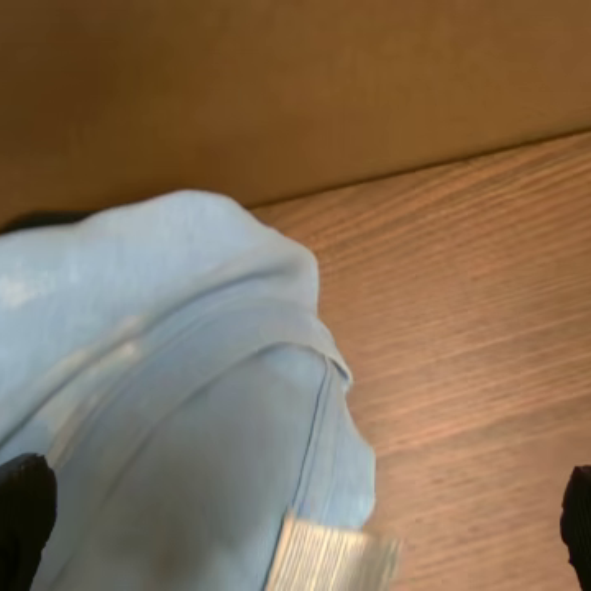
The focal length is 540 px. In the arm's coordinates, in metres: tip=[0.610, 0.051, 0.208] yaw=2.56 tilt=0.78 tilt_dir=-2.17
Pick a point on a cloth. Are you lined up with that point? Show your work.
Cloth: pixel (107, 343)
Where the gripper would land if it went straight down: (304, 481)
Gap right in the image: about -0.054 m
Gap up in the image: about 0.035 m
Image right, in the arm's axes = (cos(yaw), sin(yaw)) = (cos(2.56), sin(2.56)) = (-0.836, 0.549)
Image up, in the arm's axes = (-sin(yaw), cos(yaw)) = (-0.549, -0.836)
Move = gap right * image right + gap up * image up = -0.054 * (-0.836, 0.549) + 0.035 * (-0.549, -0.836) = (0.026, -0.059) m
Goal = tip + move = (0.610, 0.051) + (0.026, -0.059) = (0.636, -0.008) m
Length of the move = sqrt(0.026^2 + (-0.059)^2) = 0.064 m
Lined up (within 0.02 m)? 0.064 >= 0.02, so no
